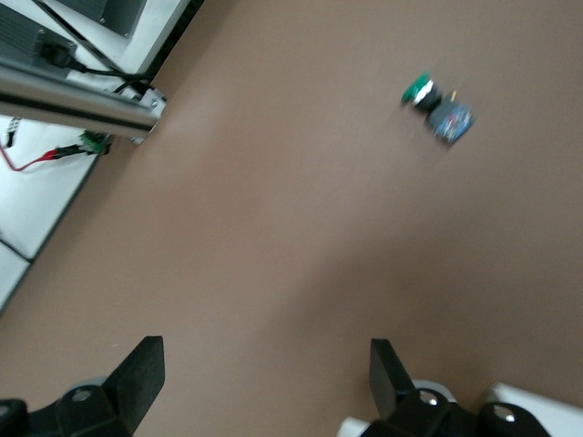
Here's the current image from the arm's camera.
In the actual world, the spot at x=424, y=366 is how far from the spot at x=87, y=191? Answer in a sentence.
The actual distance between the spot at x=424, y=366 and the spot at x=87, y=191 is close to 54.3 centimeters.
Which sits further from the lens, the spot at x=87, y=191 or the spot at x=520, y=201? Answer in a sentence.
When the spot at x=520, y=201 and the spot at x=87, y=191 are compared by camera distance, the farther is the spot at x=87, y=191.
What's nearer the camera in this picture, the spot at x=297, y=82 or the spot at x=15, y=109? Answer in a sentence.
Of the spot at x=297, y=82 and the spot at x=15, y=109, the lower depth value goes to the spot at x=15, y=109.
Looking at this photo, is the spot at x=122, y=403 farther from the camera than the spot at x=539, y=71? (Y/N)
N
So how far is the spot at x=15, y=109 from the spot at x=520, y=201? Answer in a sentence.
From the spot at x=15, y=109 to the spot at x=520, y=201 it is 51.9 centimeters.
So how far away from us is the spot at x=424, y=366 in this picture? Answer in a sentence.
The range from the camera to the spot at x=424, y=366 is 44.8 centimeters.
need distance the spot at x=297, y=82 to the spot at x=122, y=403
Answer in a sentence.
The distance separating the spot at x=297, y=82 and the spot at x=122, y=403 is roughly 41.2 centimeters.
